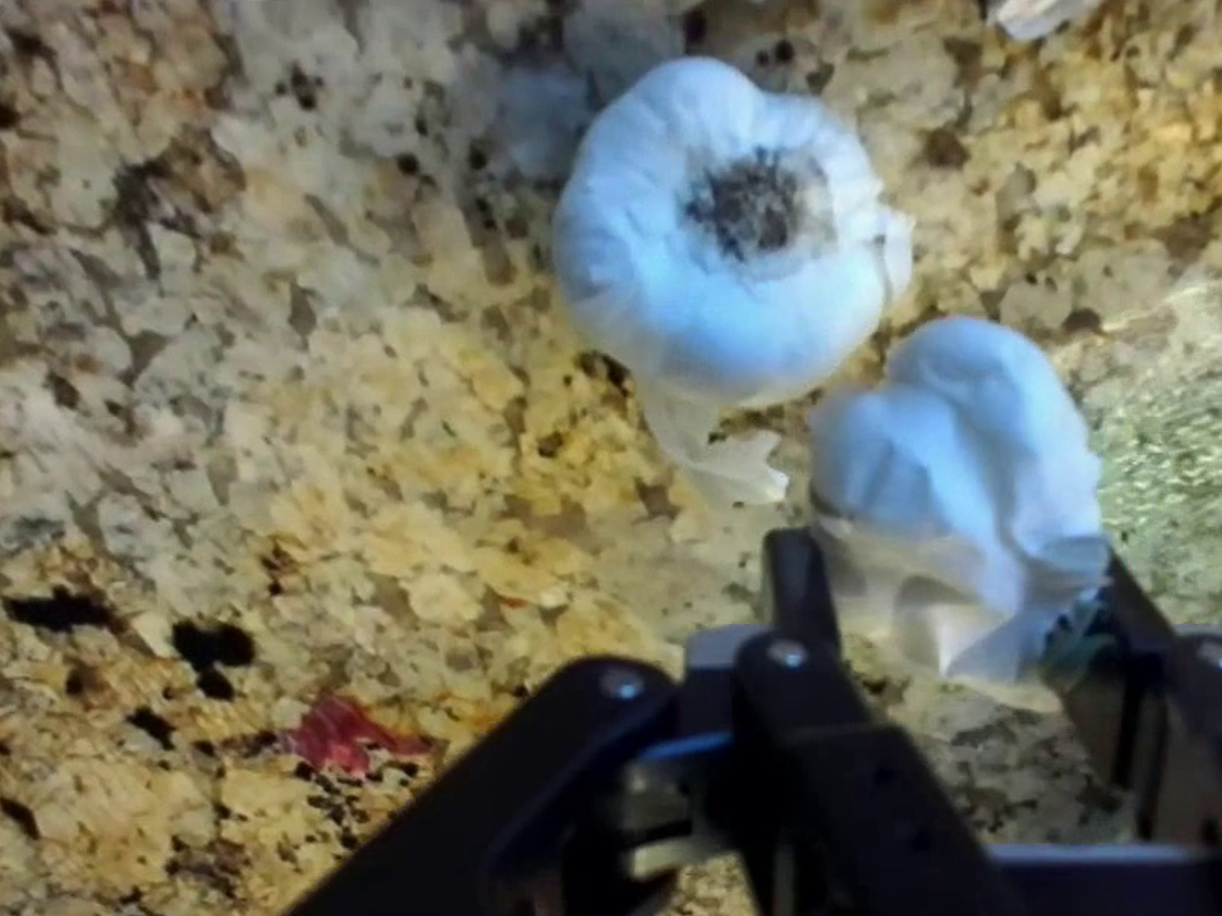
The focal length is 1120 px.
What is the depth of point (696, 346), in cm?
18.6
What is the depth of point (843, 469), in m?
0.146
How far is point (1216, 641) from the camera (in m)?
0.129
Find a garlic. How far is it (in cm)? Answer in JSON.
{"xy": [728, 230], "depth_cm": 18.6}
